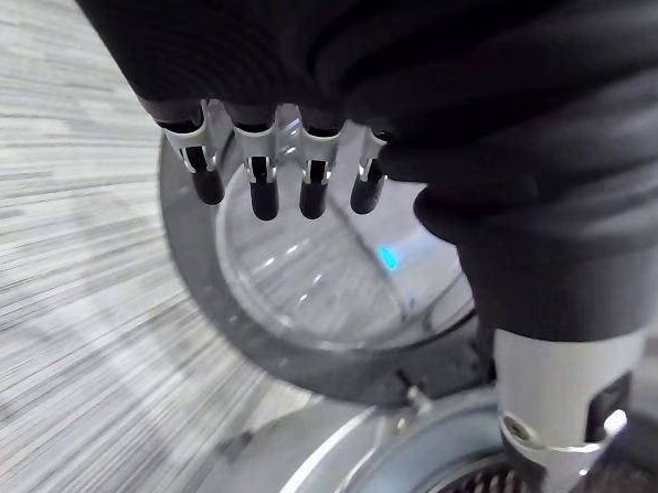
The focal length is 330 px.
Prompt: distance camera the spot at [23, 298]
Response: It's about 414 millimeters away.

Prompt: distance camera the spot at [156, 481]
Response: It's about 398 millimeters away.

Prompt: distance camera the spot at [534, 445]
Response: It's about 87 millimeters away.

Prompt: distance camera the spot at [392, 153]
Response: It's about 67 millimeters away.

